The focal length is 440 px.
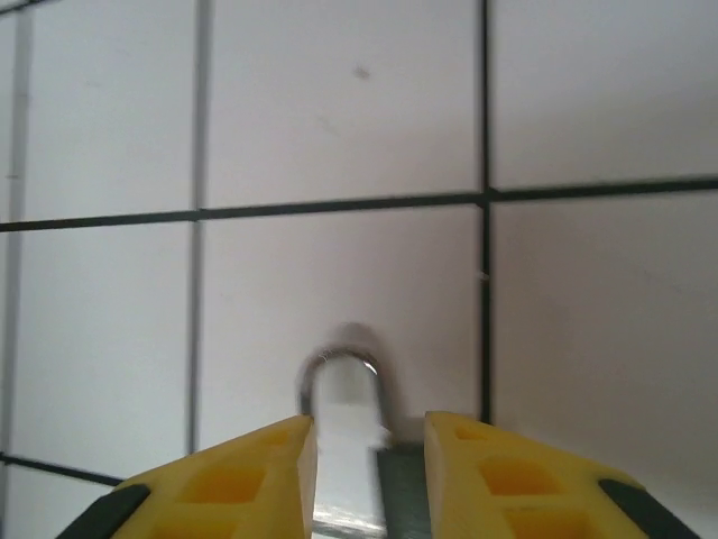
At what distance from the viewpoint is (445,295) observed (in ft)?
0.416

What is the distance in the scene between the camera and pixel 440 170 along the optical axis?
0.423ft

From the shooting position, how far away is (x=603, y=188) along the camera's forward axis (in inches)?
4.48

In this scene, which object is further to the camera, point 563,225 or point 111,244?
point 111,244

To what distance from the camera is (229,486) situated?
7.2cm

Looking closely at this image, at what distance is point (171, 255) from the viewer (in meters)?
0.162

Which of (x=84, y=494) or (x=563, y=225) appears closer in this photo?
(x=563, y=225)

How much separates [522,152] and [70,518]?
213mm

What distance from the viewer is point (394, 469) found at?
129mm

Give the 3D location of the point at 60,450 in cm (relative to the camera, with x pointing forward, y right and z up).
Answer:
(17.8, -12.1, -7.2)

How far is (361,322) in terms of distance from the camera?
13.5 cm

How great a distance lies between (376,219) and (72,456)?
0.509 feet

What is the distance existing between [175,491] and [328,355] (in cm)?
7.7

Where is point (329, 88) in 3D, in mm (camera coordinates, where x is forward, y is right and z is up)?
(143, -9, 60)

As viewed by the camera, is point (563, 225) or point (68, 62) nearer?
point (563, 225)

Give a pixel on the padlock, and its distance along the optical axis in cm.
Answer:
(387, 449), 13.0 cm

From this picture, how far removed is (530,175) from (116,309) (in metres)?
0.155

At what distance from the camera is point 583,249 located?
115 millimetres
